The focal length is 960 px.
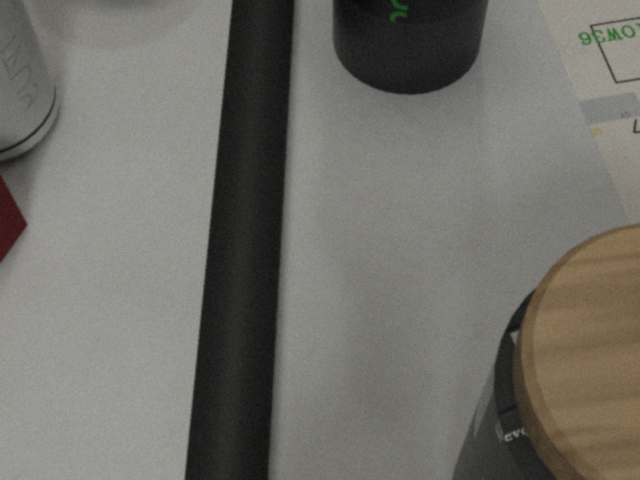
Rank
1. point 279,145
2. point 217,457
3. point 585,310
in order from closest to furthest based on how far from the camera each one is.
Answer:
1. point 585,310
2. point 217,457
3. point 279,145

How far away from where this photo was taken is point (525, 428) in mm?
194

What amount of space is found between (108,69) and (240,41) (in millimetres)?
61

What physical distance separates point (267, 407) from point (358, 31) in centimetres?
14.6

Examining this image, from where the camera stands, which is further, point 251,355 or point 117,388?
point 117,388

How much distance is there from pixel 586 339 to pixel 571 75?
0.692ft

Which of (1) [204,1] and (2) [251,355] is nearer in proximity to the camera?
(2) [251,355]

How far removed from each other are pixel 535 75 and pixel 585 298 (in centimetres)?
20.1

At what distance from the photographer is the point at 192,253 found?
1.116 feet

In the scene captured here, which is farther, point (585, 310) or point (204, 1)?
point (204, 1)

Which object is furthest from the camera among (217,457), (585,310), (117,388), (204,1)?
(204,1)

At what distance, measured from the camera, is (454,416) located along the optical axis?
1.012ft

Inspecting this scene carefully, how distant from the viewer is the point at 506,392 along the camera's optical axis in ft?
0.669

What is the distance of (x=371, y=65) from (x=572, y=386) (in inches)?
8.11

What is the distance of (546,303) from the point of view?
7.66 inches

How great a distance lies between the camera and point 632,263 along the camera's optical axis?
19.9 centimetres

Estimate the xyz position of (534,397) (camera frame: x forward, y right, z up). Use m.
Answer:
(0.186, 0.042, -0.031)

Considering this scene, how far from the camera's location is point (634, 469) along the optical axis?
0.177 m

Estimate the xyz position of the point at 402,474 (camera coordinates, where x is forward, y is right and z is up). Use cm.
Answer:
(29.9, 2.6, -7.3)

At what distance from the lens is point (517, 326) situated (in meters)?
0.212

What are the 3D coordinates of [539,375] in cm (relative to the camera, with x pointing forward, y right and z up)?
(18.7, 4.3, -2.6)

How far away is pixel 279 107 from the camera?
1.137 ft

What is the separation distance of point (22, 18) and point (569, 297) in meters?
0.219
